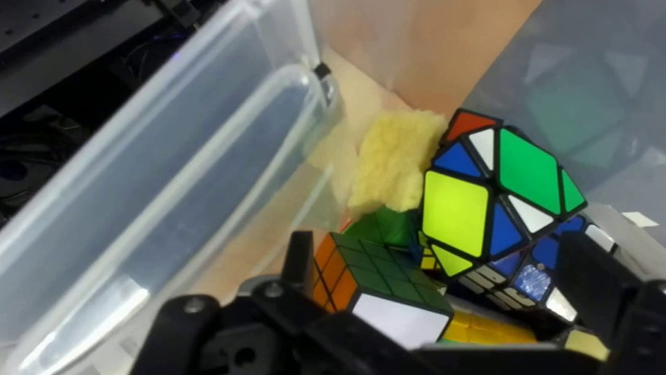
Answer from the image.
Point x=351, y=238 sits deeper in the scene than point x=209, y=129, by 5.2 inches.
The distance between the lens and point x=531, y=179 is 7.9 inches.
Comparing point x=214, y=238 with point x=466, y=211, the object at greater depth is point x=466, y=211.
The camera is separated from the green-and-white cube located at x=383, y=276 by 8.4 inches.
